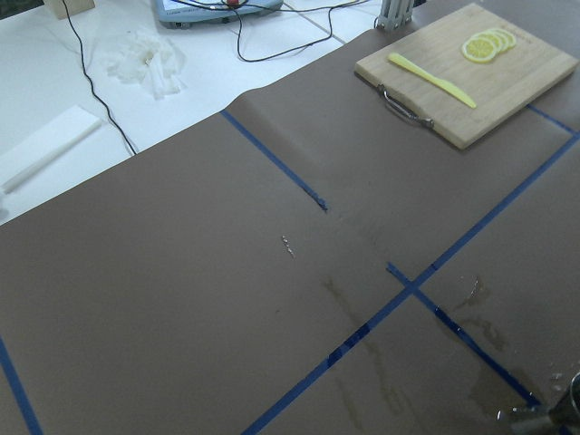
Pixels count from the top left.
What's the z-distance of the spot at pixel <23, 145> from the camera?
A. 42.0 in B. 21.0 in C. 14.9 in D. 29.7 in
D
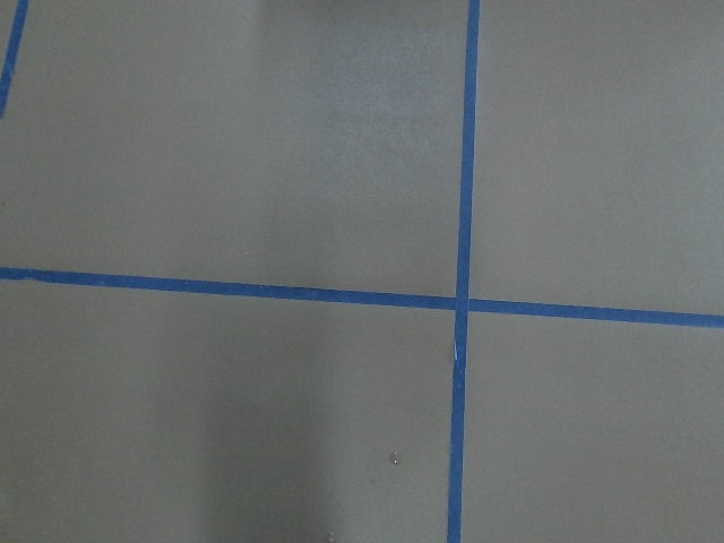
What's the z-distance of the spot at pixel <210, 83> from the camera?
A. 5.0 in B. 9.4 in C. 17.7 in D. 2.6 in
C
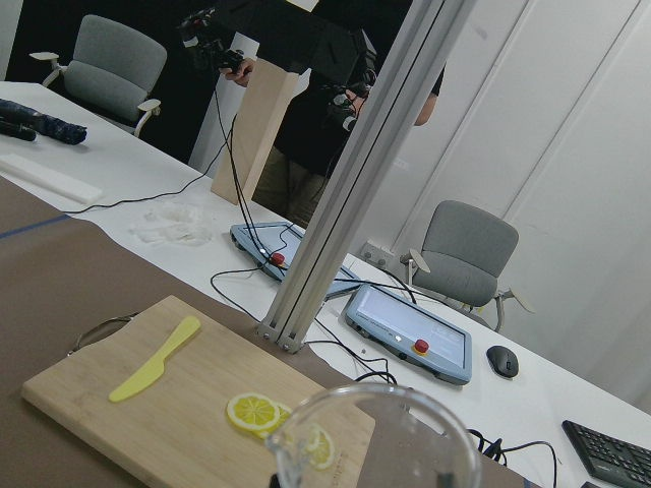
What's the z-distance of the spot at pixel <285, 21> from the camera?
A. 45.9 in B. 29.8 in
A
